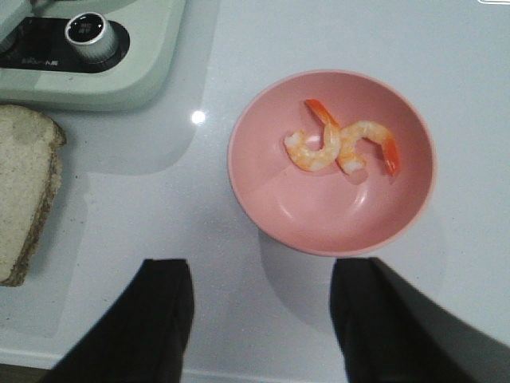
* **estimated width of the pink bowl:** 14 cm
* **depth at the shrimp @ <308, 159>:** 30 cm
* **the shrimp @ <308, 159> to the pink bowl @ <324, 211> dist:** 4 cm
